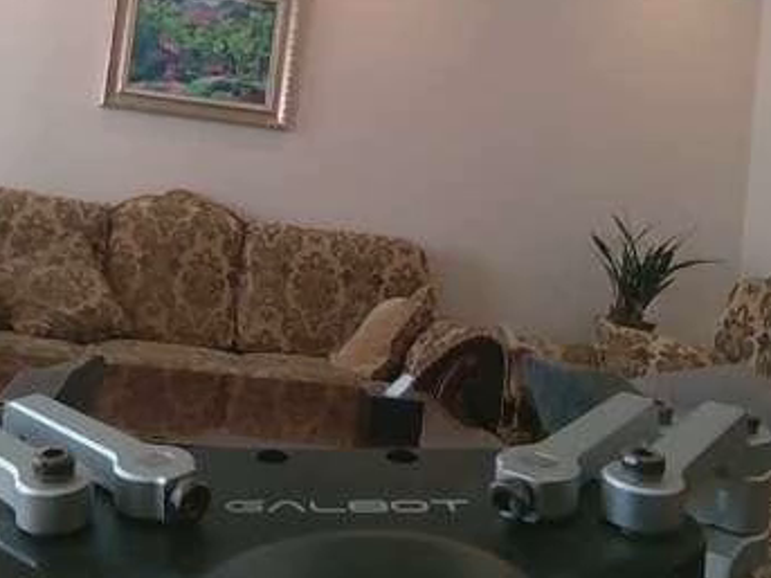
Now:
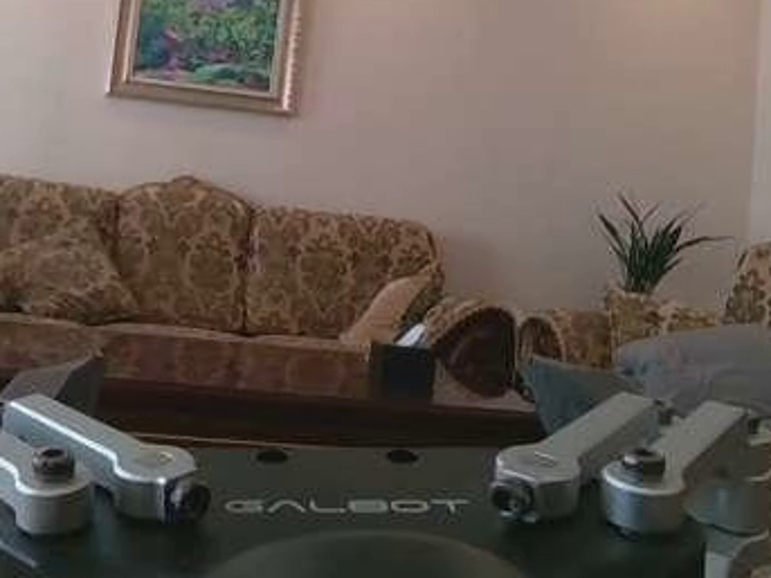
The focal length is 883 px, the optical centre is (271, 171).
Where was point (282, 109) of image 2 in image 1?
[277, 122]
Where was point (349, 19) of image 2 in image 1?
[346, 32]
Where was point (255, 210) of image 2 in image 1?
[248, 225]
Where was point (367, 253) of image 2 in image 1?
[359, 271]
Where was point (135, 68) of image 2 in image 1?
[130, 80]
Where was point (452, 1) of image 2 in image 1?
[451, 15]
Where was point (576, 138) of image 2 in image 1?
[571, 156]
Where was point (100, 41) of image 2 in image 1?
[95, 52]
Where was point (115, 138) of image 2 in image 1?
[109, 150]
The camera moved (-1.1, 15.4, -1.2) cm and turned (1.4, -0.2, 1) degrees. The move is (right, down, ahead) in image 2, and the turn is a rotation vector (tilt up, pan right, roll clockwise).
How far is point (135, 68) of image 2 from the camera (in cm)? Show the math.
Match in image 1: (130, 80)
Lens distortion: small
With the camera's turn undone = (130, 80) rotated by (-1.4, 0.2, -1) degrees = (132, 104)
Disparity in y = 104 - 68 = 36 px
Pixels from centre = 104 - 171 = -67 px
Depth = (focal length * move down - pixels from centre * move ahead) / disparity = (883 * 15.4 - (-67) * (-1.2)) / 36 = (13598.2 - 80.4) / 36 = 13517.8 / 36 = 375.5 cm
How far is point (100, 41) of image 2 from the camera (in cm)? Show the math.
Match in image 1: (95, 52)
Lens distortion: small
With the camera's turn undone = (95, 52) rotated by (-1.4, 0.2, -1) degrees = (97, 77)
Disparity in y = 77 - 41 = 36 px
Pixels from centre = 77 - 171 = -94 px
Depth = (focal length * move down - pixels from centre * move ahead) / disparity = (883 * 15.4 - (-94) * (-1.2)) / 36 = (13598.2 - 112.8) / 36 = 13485.4 / 36 = 374.6 cm
